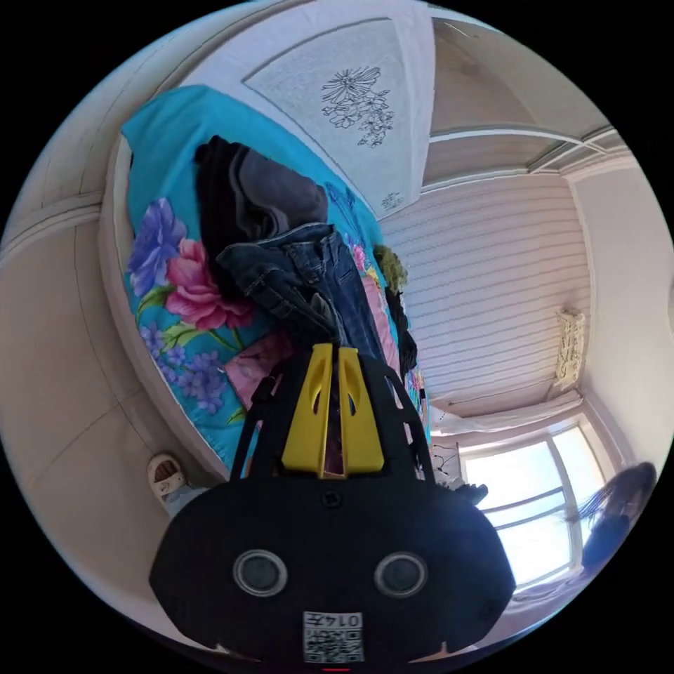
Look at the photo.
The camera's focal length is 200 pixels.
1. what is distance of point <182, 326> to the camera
0.20 m.
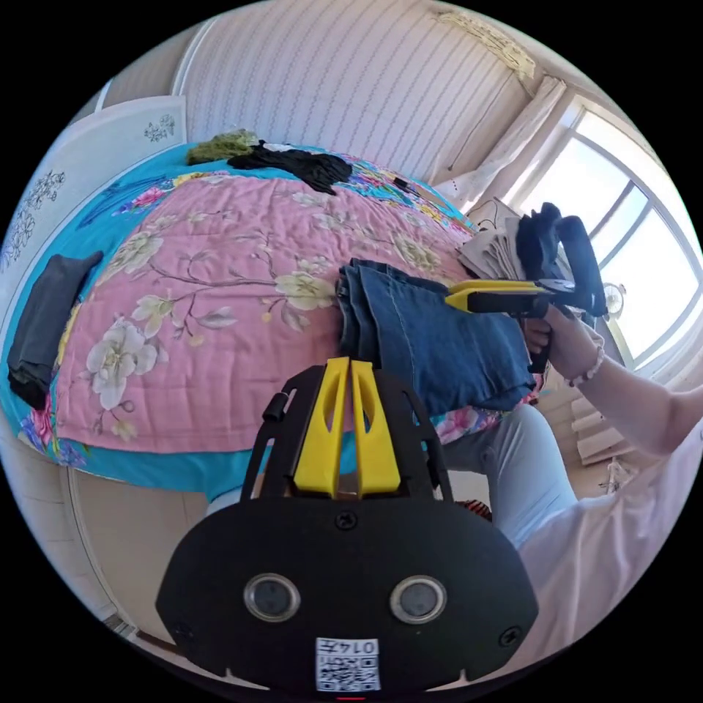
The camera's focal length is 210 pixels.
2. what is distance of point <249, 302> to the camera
0.30 m.
